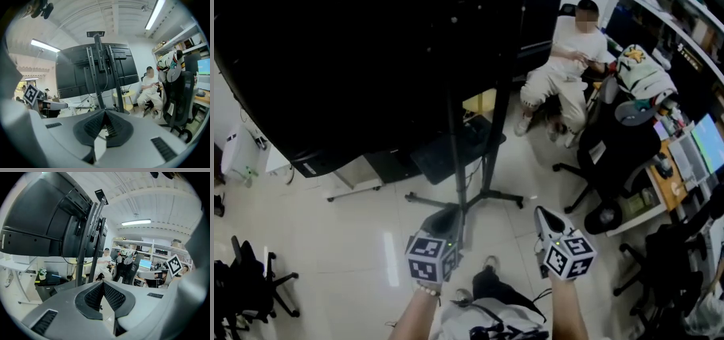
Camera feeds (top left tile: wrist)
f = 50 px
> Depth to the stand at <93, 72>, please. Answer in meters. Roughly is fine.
0.44
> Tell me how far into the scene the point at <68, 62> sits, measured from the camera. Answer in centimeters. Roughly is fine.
52
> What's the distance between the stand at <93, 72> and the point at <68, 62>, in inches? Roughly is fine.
16
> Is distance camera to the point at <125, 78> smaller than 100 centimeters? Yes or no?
Yes.
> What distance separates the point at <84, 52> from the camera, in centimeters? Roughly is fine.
48
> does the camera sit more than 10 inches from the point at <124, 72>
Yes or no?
Yes.
